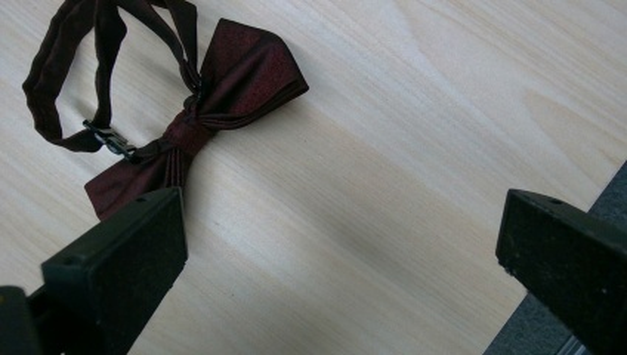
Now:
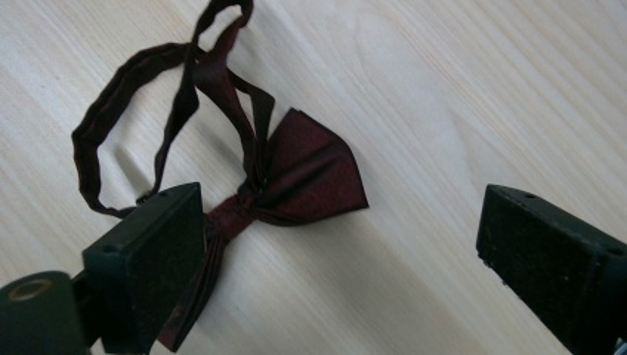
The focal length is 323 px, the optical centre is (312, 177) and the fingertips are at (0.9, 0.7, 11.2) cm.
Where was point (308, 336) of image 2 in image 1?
[289, 236]
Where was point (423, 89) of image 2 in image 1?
out of view
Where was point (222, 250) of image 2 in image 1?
[185, 166]
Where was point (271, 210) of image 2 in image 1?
[217, 114]
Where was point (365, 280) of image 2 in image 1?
[333, 171]
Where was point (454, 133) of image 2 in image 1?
[392, 6]
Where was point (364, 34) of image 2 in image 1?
out of view
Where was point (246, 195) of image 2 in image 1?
[189, 104]
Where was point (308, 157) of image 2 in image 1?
[242, 58]
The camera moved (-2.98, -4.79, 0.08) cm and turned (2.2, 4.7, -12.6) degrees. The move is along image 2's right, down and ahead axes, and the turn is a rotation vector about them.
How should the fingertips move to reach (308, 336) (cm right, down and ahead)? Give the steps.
In image 1: (289, 236)
Lens distortion: small
With the camera's turn undone = (289, 236) rotated by (-2.2, -4.7, 12.6) degrees = (248, 240)
Shift in y = 240 - 336 = -96 px
Pixels from centre = 240 - 177 = 63 px
Depth = (focal length × move down - pixels from centre × move ahead) / shift = (323 × (-4.79) - 63 × 0.08) / (-96) = (-1547.17 - 5.04) / (-96) = -1552.21 / (-96) = 16.2 cm
Right of the camera = (x - centre x) × depth / focal length = (308 - 312) × 16.2 / 323 = -0.2 cm
Down from the camera = (y - centre y) × depth / focal length = (336 - 177) × 16.2 / 323 = 8.0 cm
From the fingertips = (right, down, depth) - fingertips = (-0.2, 8.0, 16.2) - (0.9, 0.7, 11.2) = (-1.1, 7.3, 5.0) cm
If I closed now, would that point be between the fingertips? no
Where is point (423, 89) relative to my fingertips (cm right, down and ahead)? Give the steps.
In image 1: out of view, so can't triangulate
Depth ≈ 16.6 cm
Right of the camera = (x - centre x) × depth / focal length = (423 - 312) × 16.6 / 323 = 5.7 cm
Down from the camera = (y - centre y) × depth / focal length = (89 - 177) × 16.6 / 323 = -4.5 cm
From the fingertips = (right, down, depth) - fingertips = (5.7, -4.5, 16.6) - (0.9, 0.7, 11.2) = (4.8, -5.2, 5.4) cm
If I closed now, would that point be between the fingertips? no
